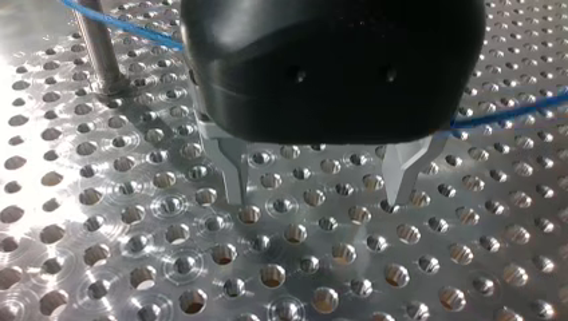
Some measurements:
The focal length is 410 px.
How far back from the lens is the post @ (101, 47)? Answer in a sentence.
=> The depth is 0.190 m.
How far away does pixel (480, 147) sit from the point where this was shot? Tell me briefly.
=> Roughly 0.197 m.
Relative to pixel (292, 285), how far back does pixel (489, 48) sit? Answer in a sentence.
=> That's about 0.116 m.
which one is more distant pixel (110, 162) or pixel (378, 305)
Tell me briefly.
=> Farther: pixel (110, 162)
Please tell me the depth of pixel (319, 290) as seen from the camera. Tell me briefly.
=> Maybe 0.143 m.
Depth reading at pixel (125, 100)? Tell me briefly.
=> 0.204 m or so.
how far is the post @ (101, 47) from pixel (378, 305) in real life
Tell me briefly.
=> Around 0.165 m, point to point.
